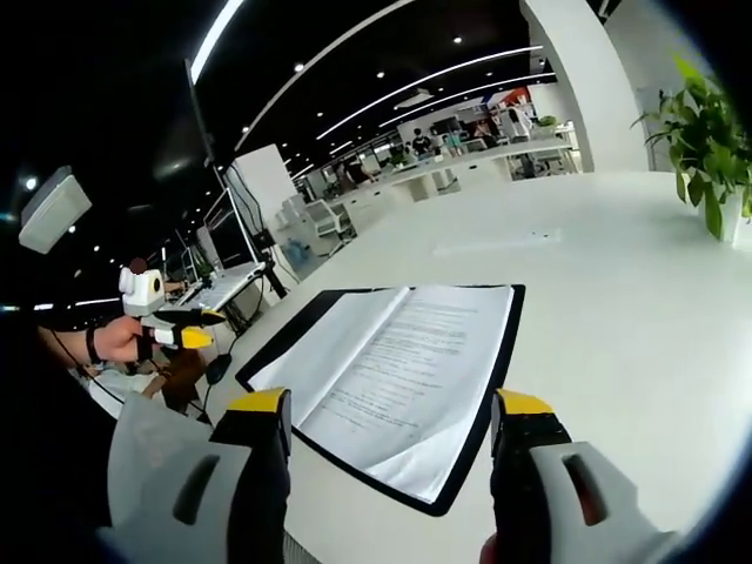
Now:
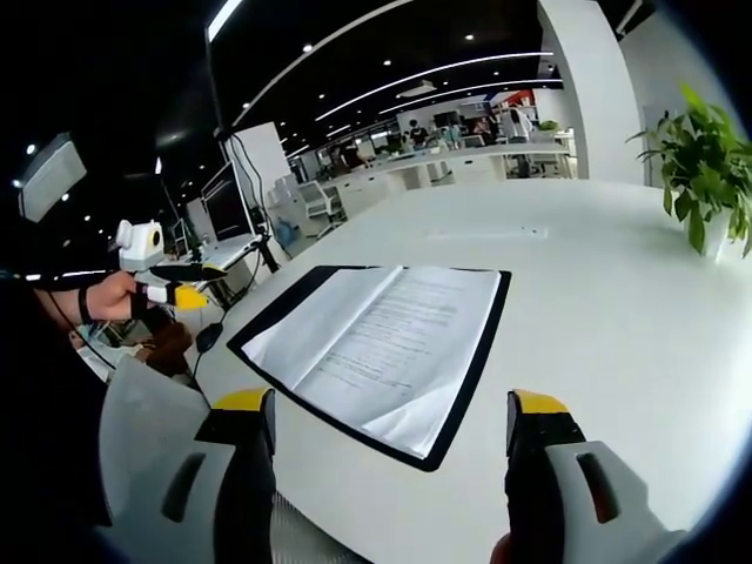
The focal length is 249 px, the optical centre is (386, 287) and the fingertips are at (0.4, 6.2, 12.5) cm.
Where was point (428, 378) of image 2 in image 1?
[437, 416]
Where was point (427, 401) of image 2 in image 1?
[434, 443]
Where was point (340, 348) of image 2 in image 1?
[344, 383]
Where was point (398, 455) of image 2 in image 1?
[405, 499]
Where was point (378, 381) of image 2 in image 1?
[384, 420]
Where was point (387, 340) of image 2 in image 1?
[393, 373]
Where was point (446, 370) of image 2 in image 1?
[456, 405]
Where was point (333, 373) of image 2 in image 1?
[337, 411]
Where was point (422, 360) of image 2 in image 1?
[431, 395]
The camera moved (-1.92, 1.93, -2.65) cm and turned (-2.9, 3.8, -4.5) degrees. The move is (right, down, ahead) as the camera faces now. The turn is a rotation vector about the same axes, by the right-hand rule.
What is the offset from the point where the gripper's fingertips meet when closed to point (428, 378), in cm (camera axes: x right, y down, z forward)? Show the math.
Same point in image 1: (437, 416)
Lens distortion: too large to triangulate
Estimated depth ~ 24.3 cm
Right of the camera ~ 4.3 cm
Down from the camera ~ 9.5 cm
From the fingertips = (right, down, depth) - fingertips = (4.3, 9.5, 24.3) - (0.4, 6.2, 12.5) = (3.9, 3.3, 11.8) cm
Between the fingers? no
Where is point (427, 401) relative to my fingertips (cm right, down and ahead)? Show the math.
Same point in image 1: (434, 443)
Lens distortion: too large to triangulate
Estimated depth ~ 22.0 cm
Right of the camera ~ 3.9 cm
Down from the camera ~ 11.0 cm
From the fingertips = (right, down, depth) - fingertips = (3.9, 11.0, 22.0) - (0.4, 6.2, 12.5) = (3.5, 4.8, 9.5) cm
Between the fingers? no
